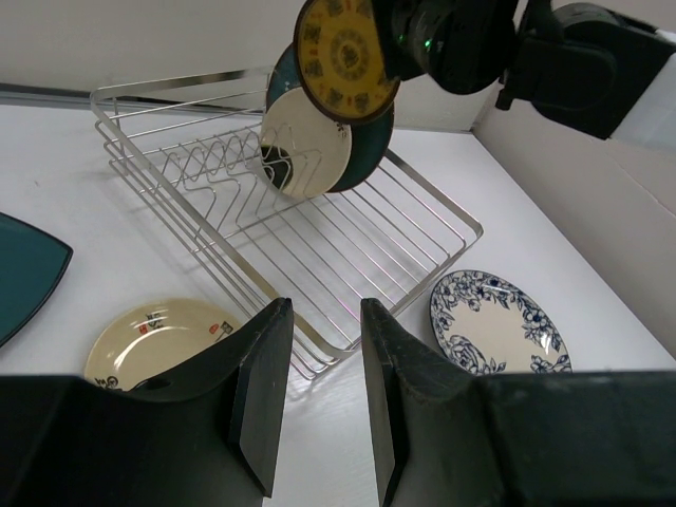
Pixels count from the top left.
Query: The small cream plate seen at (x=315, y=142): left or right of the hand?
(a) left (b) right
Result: a
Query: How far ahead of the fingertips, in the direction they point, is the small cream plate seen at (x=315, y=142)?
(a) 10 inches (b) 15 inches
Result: b
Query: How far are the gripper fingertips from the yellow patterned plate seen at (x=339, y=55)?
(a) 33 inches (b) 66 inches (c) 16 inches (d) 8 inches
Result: c
